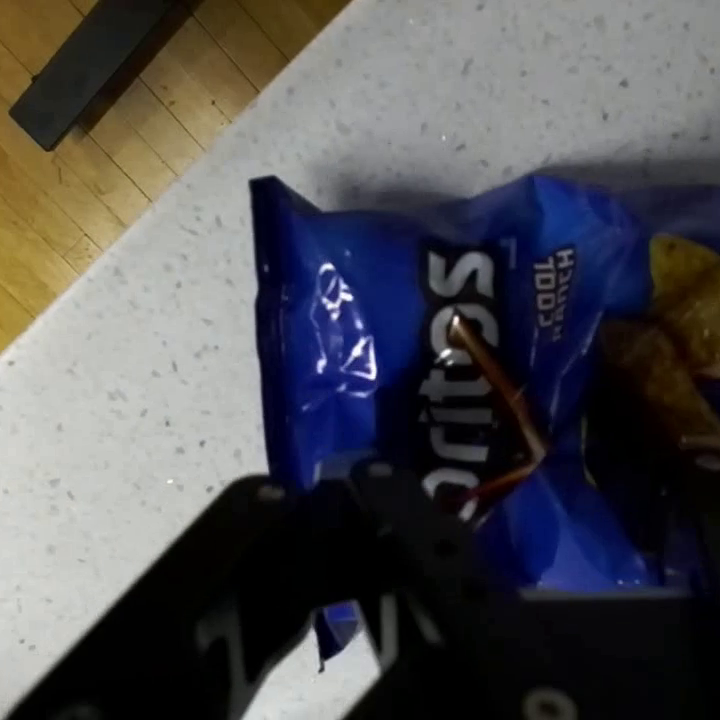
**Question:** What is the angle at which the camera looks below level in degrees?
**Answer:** 66°

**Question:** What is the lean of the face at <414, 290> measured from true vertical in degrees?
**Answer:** 65°

